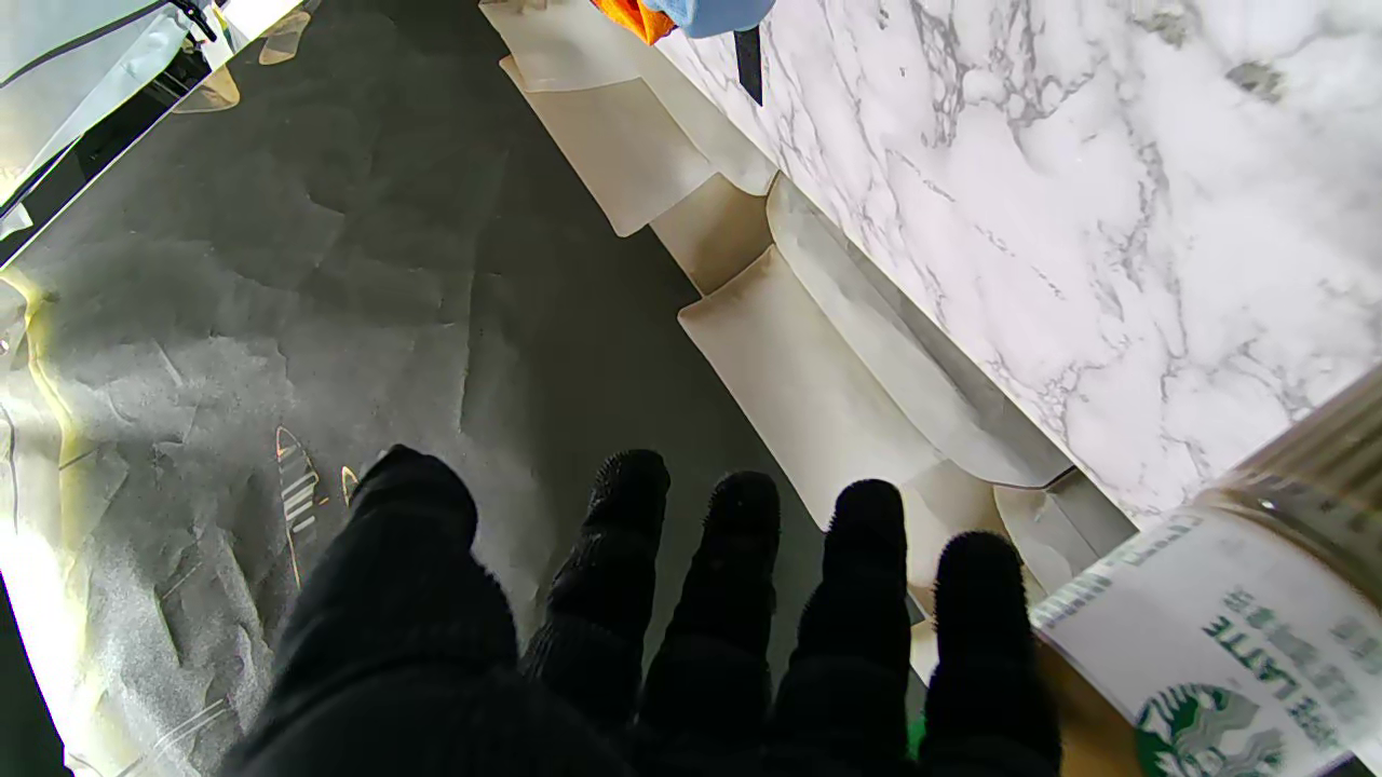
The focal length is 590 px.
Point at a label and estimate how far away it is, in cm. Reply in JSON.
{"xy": [1211, 627], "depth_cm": 11.5}
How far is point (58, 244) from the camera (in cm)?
95.1
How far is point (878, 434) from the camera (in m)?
0.633
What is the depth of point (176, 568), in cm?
74.9
